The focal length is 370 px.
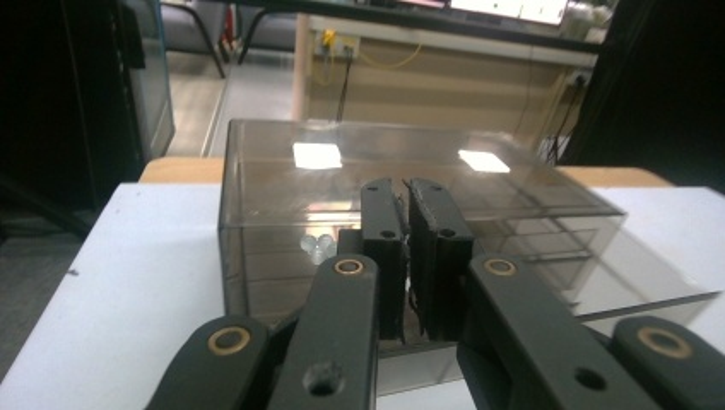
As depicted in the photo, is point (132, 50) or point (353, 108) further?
point (353, 108)

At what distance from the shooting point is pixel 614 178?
596mm

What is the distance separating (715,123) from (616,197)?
3.238 ft

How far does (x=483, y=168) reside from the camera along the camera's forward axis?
0.255m

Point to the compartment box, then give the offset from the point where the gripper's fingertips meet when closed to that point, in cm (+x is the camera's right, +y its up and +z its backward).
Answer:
[282,222], offset (-4.5, -0.2, -5.3)

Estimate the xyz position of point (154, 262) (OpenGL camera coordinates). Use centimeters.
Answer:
(-15.6, -4.4, -27.8)

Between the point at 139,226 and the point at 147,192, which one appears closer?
the point at 139,226

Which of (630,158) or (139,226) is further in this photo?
(630,158)

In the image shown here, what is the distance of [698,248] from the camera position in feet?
1.350

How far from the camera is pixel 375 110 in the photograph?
1.480 meters

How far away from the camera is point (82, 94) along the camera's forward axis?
112.8 centimetres

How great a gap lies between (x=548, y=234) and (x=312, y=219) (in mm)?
145

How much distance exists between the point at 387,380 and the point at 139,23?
4.846 ft

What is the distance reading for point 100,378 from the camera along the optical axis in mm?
197

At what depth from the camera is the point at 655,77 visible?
4.032 ft

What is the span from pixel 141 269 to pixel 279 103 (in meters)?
2.484

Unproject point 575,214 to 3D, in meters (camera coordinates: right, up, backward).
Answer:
(0.126, -0.006, -0.216)

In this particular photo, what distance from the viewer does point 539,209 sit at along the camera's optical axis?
215 mm
